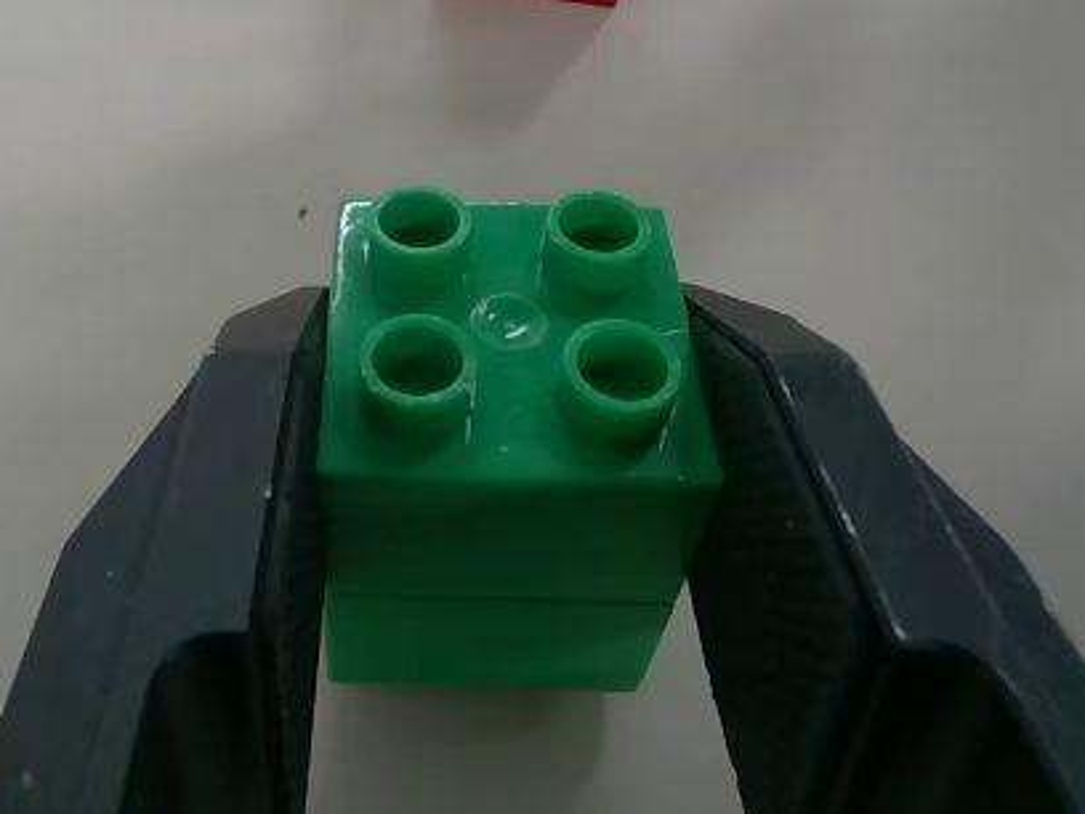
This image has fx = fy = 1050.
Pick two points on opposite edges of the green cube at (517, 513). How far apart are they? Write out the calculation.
Physical size: about 4.6 cm
Edges: (515, 683), (522, 202)
Apparent size = sqrt((522 - 515)^2 + (683 - 202)^2) = 481 px
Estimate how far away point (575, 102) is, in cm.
16.7
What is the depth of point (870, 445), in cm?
6.9
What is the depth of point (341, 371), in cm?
8.5
